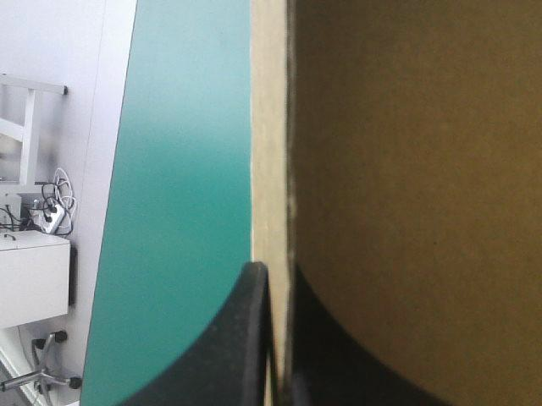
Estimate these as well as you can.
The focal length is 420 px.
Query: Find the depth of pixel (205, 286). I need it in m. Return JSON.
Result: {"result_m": 0.41}
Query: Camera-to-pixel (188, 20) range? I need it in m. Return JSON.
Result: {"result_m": 0.44}
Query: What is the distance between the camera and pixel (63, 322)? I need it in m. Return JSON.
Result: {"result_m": 2.58}
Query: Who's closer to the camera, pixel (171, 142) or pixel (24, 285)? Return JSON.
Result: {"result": "pixel (171, 142)"}
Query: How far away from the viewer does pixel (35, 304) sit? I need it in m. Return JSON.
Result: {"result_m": 2.37}
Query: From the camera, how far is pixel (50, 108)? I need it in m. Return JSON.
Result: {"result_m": 2.68}
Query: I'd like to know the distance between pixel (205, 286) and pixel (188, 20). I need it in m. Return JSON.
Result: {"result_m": 0.27}
